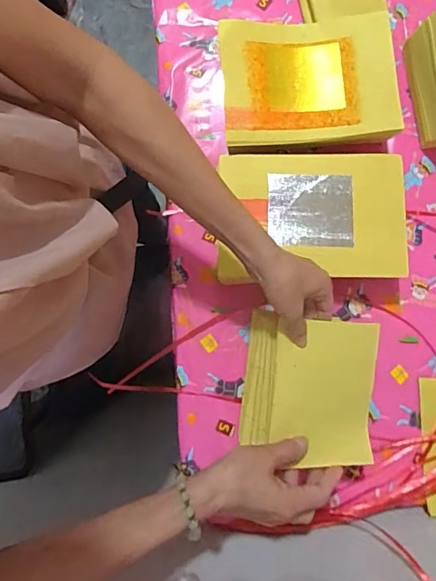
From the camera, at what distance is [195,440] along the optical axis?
25.38 inches

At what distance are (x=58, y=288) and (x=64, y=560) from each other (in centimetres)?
22.2

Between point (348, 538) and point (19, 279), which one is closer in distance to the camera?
point (19, 279)

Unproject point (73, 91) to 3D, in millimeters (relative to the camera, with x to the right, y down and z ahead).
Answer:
(-110, -154, 314)

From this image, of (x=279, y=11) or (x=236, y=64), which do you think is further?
(x=279, y=11)

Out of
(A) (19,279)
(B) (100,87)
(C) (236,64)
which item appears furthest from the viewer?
(C) (236,64)

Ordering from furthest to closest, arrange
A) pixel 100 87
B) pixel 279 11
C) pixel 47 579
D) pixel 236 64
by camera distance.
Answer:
pixel 279 11, pixel 236 64, pixel 47 579, pixel 100 87

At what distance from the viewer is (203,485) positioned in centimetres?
45.7

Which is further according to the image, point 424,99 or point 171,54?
point 171,54

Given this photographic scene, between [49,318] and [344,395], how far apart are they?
323mm

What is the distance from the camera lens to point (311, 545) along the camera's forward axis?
628 mm

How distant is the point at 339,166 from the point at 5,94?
1.275 ft

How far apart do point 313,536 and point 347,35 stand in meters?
0.632

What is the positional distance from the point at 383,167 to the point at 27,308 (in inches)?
16.98

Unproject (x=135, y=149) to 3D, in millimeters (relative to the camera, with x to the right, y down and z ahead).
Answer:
(-69, -122, 357)

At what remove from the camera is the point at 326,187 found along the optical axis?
1.745 feet

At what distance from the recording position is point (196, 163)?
0.367 meters

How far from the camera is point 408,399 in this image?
0.624 metres

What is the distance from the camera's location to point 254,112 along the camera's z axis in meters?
0.517

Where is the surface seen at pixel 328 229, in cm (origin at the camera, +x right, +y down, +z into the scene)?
(13.9, -8.3, 53.9)

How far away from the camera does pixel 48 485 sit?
35.92 inches

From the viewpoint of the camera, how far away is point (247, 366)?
2.009 feet

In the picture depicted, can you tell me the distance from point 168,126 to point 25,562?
356mm
